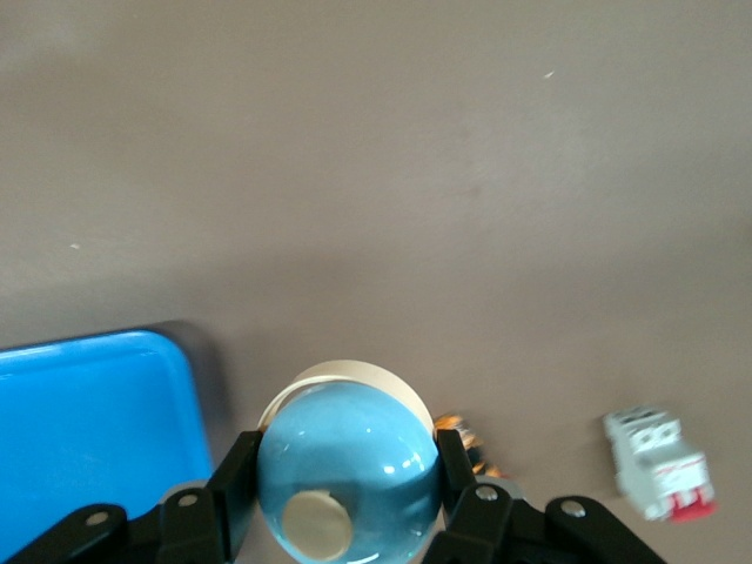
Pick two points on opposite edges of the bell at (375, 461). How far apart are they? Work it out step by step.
Actual size ≈ 5.3 cm
Opposite edges: (257, 461), (440, 461)
Apparent size = 440 − 257 = 183 px
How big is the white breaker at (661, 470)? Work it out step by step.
Actual size ≈ 8.5 cm
Opposite edges: (647, 407), (673, 518)
Apparent size = √((673 − 647)² + (518 − 407)²) = 114 px
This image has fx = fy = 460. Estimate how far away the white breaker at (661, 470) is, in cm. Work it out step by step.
Depth = focal length × actual size / apparent size = 460 × 8.5 / 114 = 34.3 cm
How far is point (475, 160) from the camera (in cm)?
36.7
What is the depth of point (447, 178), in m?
0.368
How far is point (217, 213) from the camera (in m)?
0.365
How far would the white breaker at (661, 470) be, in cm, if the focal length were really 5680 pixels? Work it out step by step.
Depth = focal length × actual size / apparent size = 5680 × 8.5 / 114 = 423.5 cm
